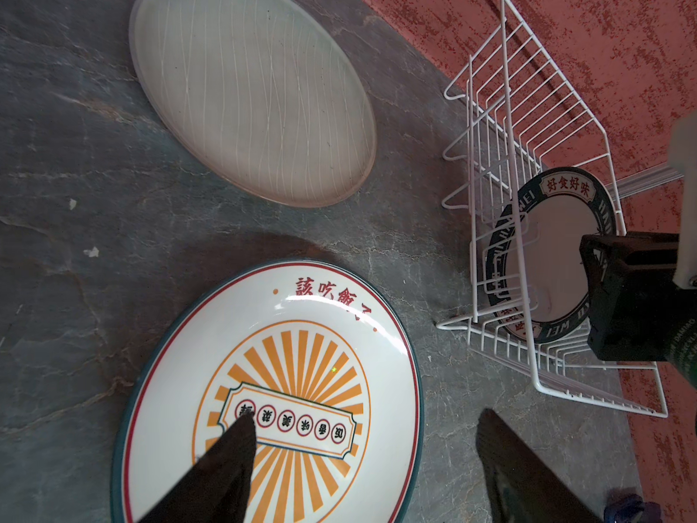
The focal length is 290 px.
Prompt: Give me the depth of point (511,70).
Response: approximately 48cm

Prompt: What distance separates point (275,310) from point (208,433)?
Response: approximately 8cm

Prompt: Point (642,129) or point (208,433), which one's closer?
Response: point (208,433)

